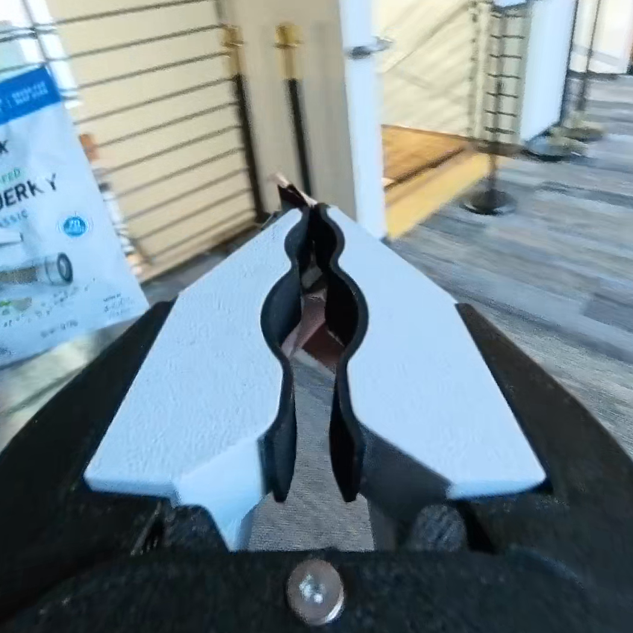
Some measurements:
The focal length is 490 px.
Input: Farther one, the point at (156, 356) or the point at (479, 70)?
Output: point at (479, 70)
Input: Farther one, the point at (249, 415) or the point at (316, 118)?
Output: point at (316, 118)
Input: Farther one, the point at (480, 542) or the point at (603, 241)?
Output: point at (603, 241)
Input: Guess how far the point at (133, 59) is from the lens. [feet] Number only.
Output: 6.7
